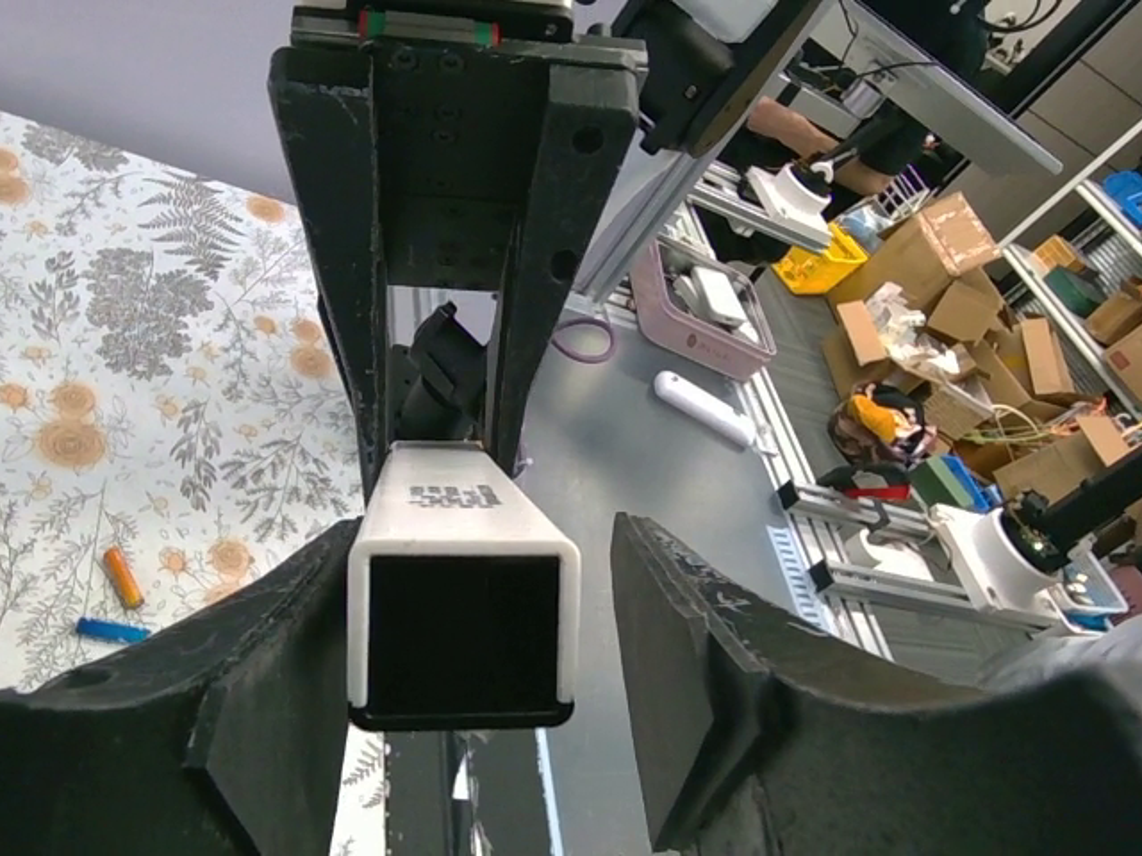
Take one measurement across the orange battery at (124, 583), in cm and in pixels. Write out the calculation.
Real size ≈ 4.3 cm
Endpoints: (109, 550), (135, 607)
Size in pixels = √((135 - 109)² + (607 - 550)²) = 63 px
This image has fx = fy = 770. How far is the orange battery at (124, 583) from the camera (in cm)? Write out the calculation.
Depth = focal length · real size / size in pixels = 770 · 4.3 / 63 = 52.6 cm
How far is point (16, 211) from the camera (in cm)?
66.1
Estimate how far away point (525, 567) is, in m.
0.095
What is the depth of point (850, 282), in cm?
344.5
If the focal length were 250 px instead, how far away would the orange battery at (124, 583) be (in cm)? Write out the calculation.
Depth = focal length · real size / size in pixels = 250 · 4.3 / 63 = 17.1 cm
